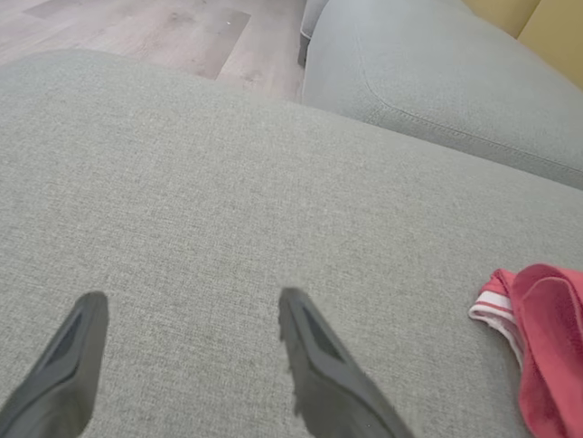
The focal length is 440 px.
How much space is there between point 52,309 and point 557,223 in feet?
1.229

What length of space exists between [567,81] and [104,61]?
3.322 ft

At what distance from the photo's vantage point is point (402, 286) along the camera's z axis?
259 mm

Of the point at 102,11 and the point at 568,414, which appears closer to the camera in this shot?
the point at 568,414

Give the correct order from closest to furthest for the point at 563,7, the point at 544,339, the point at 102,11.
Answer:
the point at 544,339, the point at 563,7, the point at 102,11

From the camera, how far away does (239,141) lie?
0.341m

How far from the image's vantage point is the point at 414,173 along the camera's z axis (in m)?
0.385

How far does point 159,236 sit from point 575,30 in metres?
1.474

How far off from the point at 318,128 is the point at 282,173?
0.106 meters

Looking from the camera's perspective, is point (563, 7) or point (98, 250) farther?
point (563, 7)

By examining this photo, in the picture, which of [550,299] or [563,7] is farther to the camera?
[563,7]

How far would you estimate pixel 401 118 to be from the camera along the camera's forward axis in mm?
689

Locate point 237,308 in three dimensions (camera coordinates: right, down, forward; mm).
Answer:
(-26, 42, 208)

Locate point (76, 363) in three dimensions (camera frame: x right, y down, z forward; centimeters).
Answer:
(-3.9, 2.7, 7.4)

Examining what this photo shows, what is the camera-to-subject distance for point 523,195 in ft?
1.390

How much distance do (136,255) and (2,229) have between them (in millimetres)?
70

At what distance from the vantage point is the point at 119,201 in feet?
0.791

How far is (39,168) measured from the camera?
24.3 cm

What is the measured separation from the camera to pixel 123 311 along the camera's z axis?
18.5cm

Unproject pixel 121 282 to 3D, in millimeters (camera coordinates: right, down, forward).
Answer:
(-79, 30, 196)

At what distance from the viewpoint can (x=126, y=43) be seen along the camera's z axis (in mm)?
1500

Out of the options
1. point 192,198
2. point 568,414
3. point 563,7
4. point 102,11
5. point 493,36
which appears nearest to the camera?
point 568,414

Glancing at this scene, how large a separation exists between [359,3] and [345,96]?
2.063 ft
